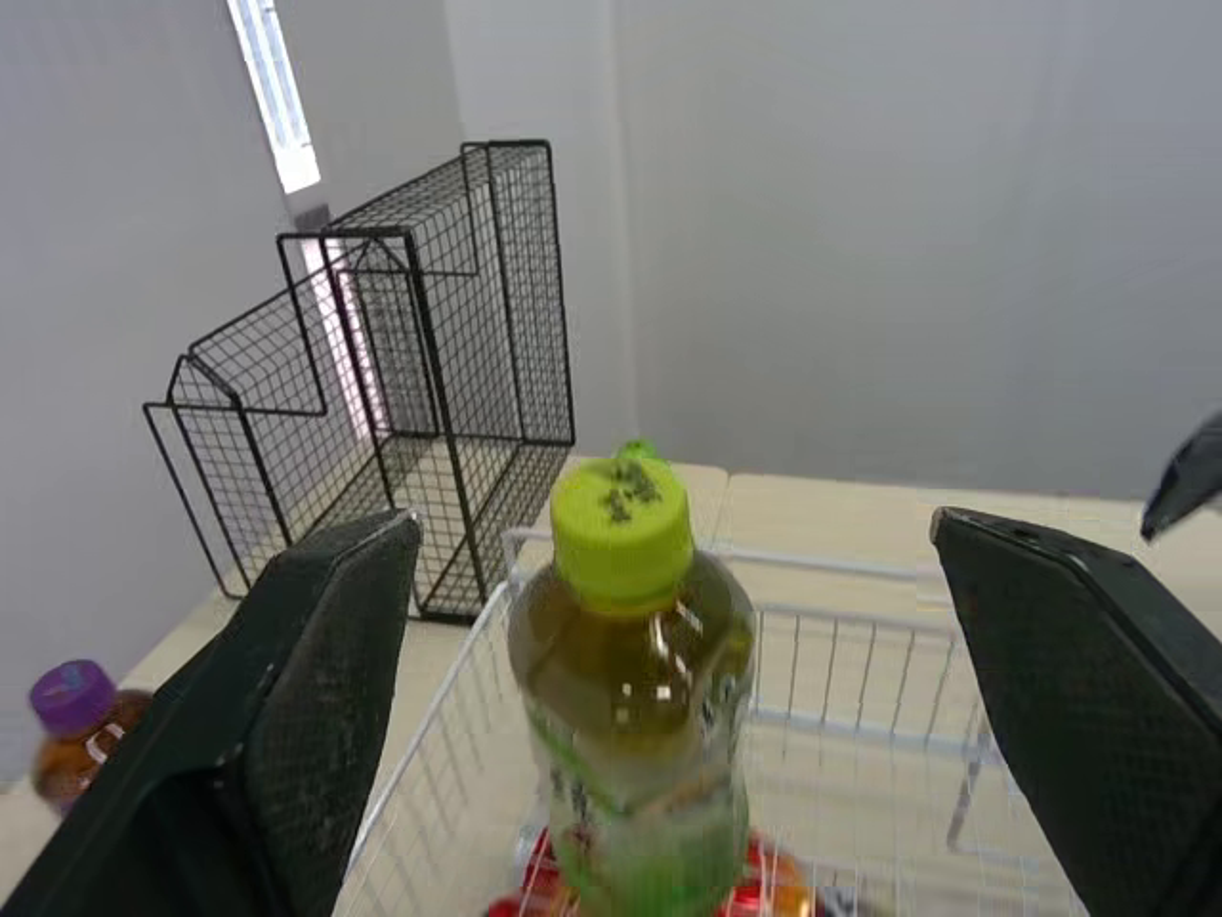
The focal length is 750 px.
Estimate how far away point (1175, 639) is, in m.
0.064
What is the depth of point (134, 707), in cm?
36.4
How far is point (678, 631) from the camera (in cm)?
17.0
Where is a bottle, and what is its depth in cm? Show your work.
Position in the image: (632, 707)
Opposite edges: (516, 682), (753, 682)
Span in the image = 753 − 516 = 237 px
Physical span ≈ 5.8 cm
Distance = focal length × physical span ÷ span in the image = 750 × 5.8 ÷ 237 = 18.4 cm
